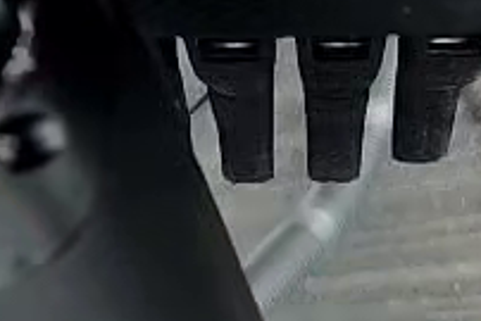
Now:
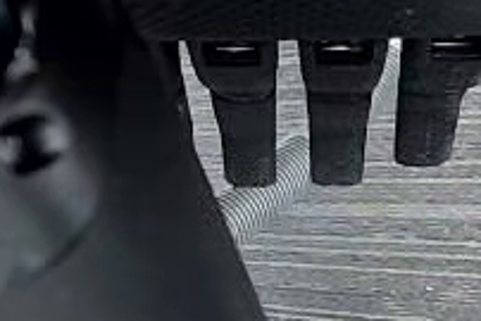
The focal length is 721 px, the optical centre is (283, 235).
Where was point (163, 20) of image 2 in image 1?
on the gripper
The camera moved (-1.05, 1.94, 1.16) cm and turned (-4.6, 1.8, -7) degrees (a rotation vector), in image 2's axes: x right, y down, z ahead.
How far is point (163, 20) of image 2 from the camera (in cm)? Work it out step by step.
In image 1: it moves with the camera, so can't triangulate
Estimated depth ≈ 8.3 cm
